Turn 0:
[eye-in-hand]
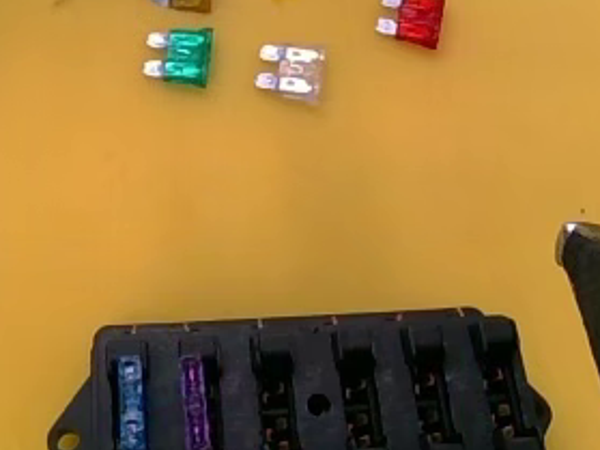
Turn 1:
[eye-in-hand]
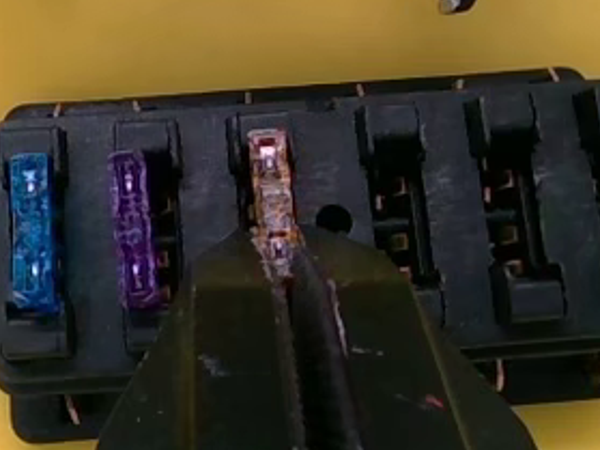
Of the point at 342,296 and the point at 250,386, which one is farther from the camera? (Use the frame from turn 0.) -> point at 342,296
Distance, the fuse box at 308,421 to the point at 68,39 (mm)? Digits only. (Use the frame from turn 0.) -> 127
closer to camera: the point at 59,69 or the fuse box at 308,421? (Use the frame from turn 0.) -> fuse box at 308,421
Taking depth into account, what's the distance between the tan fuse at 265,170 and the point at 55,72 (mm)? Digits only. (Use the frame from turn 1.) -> 47
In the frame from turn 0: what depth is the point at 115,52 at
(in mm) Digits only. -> 230
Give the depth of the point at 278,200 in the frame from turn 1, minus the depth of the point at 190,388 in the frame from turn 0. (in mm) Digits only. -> -61
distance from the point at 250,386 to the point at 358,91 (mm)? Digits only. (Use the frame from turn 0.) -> 100
